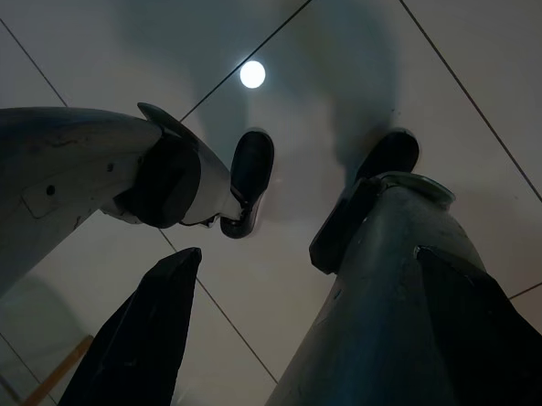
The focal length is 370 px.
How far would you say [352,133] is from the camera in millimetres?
601

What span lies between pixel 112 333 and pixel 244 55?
1.996ft

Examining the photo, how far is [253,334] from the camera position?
75.4cm

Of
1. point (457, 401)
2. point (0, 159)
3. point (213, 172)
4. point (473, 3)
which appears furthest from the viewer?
point (473, 3)

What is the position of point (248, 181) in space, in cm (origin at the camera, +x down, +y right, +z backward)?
(-3.6, -4.0, -62.6)

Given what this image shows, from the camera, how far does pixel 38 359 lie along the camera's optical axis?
92.2 centimetres

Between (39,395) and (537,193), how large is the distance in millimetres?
963

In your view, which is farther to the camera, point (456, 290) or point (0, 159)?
point (0, 159)

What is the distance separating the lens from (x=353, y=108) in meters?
0.591

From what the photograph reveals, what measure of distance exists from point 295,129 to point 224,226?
211mm

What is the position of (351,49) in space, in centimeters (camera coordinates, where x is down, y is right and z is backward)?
(-24.1, 12.6, -57.1)

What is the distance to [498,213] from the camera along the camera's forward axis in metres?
0.571

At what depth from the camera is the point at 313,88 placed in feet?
1.968

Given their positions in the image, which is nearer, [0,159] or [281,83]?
[0,159]

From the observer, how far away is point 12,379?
3.129 ft

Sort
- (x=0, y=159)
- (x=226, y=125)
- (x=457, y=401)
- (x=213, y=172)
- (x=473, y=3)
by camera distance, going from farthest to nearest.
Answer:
(x=226, y=125), (x=473, y=3), (x=213, y=172), (x=0, y=159), (x=457, y=401)

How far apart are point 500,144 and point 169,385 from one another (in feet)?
2.006

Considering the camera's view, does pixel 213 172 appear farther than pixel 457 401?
Yes

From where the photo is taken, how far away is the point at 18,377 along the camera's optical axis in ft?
3.109

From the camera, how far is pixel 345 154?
2.009 feet

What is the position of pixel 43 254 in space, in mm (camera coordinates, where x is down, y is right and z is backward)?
(28, -122, -195)

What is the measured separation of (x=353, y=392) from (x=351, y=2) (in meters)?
0.588

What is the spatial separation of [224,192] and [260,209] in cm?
25.4
